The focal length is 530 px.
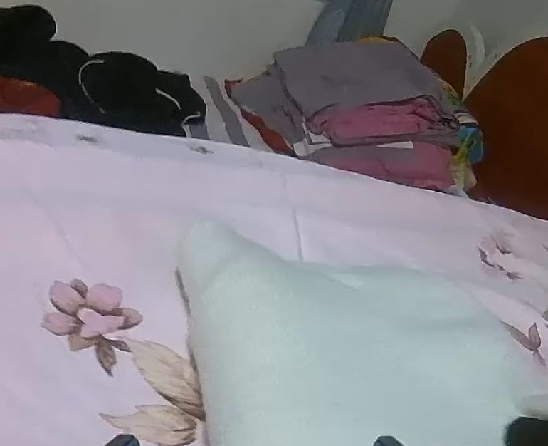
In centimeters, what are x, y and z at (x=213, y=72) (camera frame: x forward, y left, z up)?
(186.3, 21.5, 55.3)

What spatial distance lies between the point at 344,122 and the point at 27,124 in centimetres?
102.3

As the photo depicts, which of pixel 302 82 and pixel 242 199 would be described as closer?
pixel 242 199

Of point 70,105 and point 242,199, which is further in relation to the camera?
point 70,105

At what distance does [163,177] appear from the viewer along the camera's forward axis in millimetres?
397

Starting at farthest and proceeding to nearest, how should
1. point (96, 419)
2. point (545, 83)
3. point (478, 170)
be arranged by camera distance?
1. point (478, 170)
2. point (545, 83)
3. point (96, 419)

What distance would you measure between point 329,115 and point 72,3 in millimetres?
971

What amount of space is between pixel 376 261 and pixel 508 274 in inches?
6.60

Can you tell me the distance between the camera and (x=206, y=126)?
1.356 metres

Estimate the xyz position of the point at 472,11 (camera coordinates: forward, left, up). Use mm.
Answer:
(1828, -757, 841)

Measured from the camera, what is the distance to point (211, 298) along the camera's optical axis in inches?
9.86

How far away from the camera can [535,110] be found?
4.550 feet

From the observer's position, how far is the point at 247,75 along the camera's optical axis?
74.56 inches

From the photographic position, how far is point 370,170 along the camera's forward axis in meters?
1.322

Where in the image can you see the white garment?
[343,364]

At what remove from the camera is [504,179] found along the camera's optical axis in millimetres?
1468

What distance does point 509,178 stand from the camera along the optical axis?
4.739ft

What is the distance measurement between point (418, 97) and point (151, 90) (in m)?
0.711
